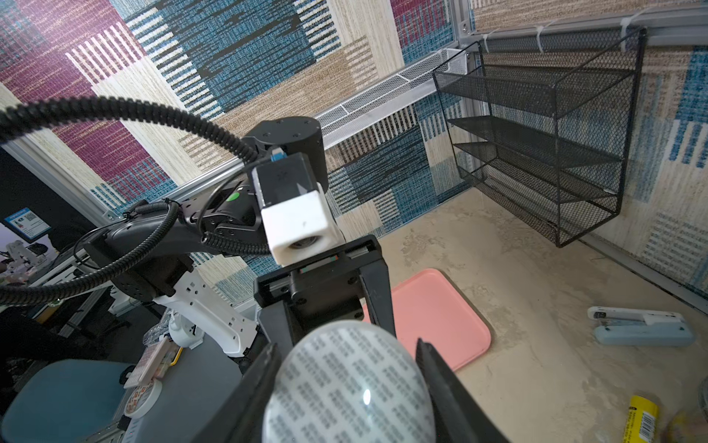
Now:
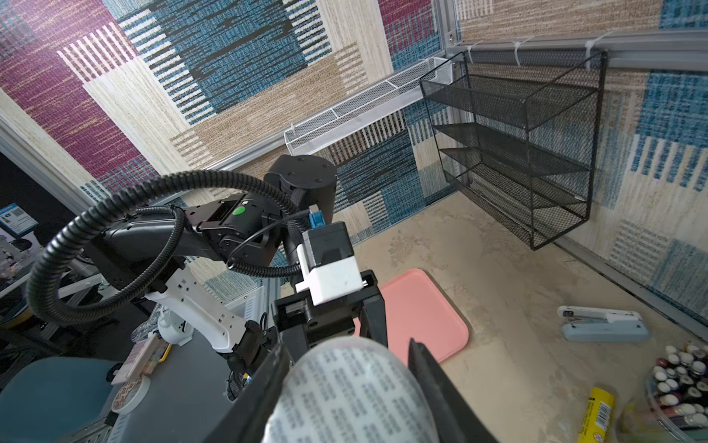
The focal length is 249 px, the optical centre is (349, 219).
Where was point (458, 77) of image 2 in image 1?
[472, 69]
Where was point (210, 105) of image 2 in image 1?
[218, 105]
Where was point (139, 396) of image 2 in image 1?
[151, 400]
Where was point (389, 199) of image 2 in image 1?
[401, 197]
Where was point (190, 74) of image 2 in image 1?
[198, 73]
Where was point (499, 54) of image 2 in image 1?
[519, 41]
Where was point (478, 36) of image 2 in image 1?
[494, 24]
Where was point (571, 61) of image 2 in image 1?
[602, 43]
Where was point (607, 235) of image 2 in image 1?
[639, 230]
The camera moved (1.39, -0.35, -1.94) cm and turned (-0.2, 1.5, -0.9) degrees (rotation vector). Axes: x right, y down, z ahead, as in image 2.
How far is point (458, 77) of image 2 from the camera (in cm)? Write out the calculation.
Same point in image 1: (472, 69)
Lens distortion: small, but non-square pixels can throw off triangulation
Depth ≈ 62.9 cm
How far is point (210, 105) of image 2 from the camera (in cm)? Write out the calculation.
Same point in image 1: (218, 105)
Lens distortion: small, but non-square pixels can throw off triangulation
Depth ≈ 61.5 cm
